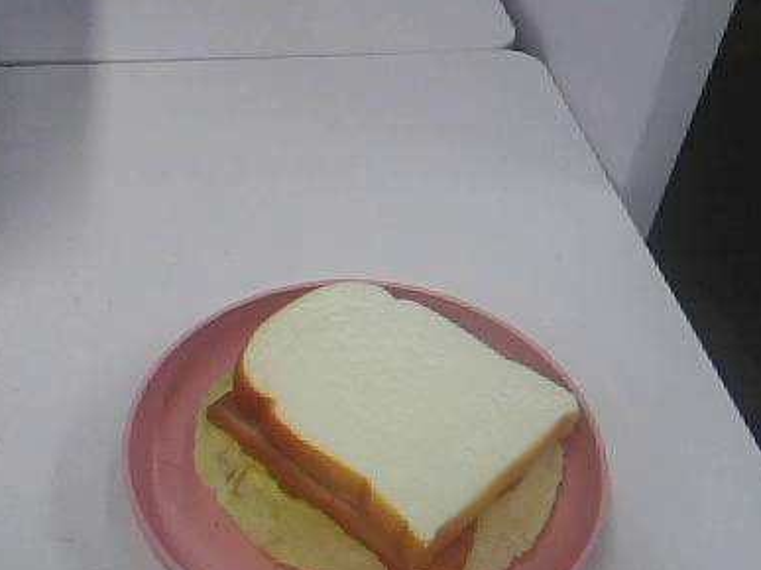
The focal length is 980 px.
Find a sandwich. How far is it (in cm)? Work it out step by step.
Location: (378, 415)
Endpoints: (248, 341), (491, 506)
Apparent span = √((491 − 248)² + (506 − 341)²) = 294 px
Physical span ≈ 12.8 cm
Depth = focal length × physical span ÷ apparent span = 980 × 12.8 ÷ 294 = 42.7 cm
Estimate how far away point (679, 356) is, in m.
0.512
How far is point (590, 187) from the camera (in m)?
0.607
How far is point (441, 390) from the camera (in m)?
0.418
